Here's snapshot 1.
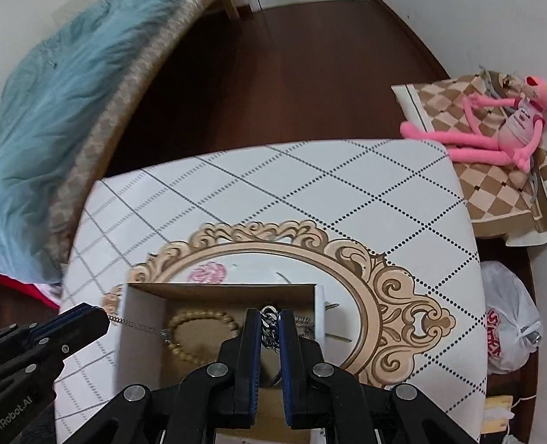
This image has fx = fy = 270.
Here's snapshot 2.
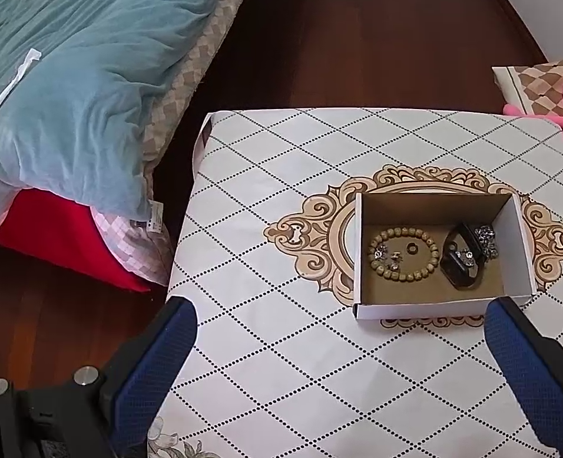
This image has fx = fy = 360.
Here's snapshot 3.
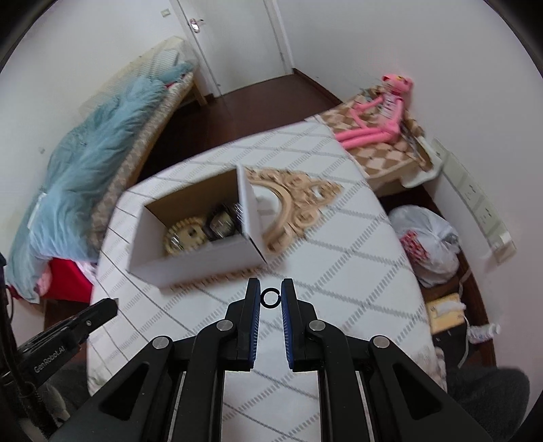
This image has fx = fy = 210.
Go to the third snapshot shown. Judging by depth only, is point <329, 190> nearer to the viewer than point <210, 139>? Yes.
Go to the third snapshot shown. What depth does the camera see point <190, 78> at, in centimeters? Point <190, 78> sits about 141.6cm away.
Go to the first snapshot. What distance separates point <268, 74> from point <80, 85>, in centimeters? The distance is about 90.4cm.
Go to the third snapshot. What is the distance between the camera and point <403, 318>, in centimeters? Its depth is about 18.1cm.
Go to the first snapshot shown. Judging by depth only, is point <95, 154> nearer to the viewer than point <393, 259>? No.
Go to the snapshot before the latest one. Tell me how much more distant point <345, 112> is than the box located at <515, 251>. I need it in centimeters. Approximately 18.8cm.
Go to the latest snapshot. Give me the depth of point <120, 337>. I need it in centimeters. About 25.1cm.
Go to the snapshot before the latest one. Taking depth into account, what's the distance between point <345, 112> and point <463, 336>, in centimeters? 35.7cm or so.
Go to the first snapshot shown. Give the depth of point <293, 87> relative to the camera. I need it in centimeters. It's about 107.9cm away.
